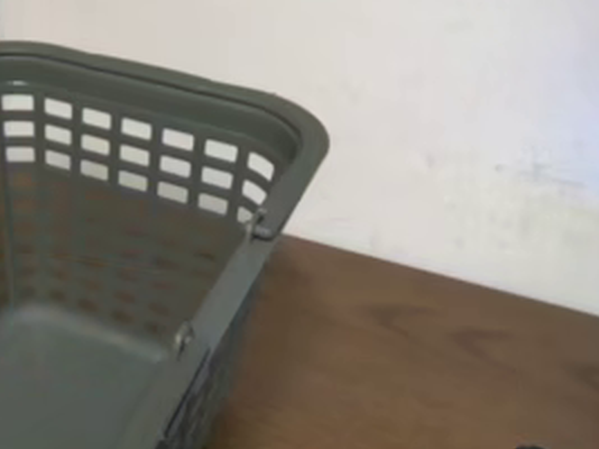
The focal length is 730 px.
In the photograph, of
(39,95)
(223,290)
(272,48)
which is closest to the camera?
(223,290)

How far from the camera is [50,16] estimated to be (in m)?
0.82

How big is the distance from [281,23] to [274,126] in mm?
297

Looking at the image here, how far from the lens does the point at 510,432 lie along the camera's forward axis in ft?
2.23

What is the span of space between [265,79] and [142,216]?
0.28 meters

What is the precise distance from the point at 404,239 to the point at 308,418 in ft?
0.91

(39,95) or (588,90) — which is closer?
(39,95)

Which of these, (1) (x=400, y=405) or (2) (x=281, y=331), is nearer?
(1) (x=400, y=405)

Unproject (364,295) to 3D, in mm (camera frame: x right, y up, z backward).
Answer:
(66, -76, -813)

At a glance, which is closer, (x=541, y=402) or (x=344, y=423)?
(x=344, y=423)

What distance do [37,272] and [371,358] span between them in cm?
33.0

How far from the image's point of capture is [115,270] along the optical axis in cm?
61.7

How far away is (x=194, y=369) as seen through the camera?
0.988 feet

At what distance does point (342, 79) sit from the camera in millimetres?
781

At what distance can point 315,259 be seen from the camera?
2.793 ft

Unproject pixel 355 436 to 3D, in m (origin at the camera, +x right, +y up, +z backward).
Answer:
(0.045, -0.183, -0.646)

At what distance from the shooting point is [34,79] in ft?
1.79

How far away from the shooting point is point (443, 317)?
0.80m

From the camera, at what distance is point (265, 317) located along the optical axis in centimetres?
75.6

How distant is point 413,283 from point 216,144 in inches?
14.32

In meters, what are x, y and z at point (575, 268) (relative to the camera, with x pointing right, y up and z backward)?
(0.280, -0.046, -0.823)

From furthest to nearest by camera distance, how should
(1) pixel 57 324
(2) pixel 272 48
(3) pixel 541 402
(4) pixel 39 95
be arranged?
(2) pixel 272 48 → (3) pixel 541 402 → (1) pixel 57 324 → (4) pixel 39 95

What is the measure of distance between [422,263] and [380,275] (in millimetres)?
54
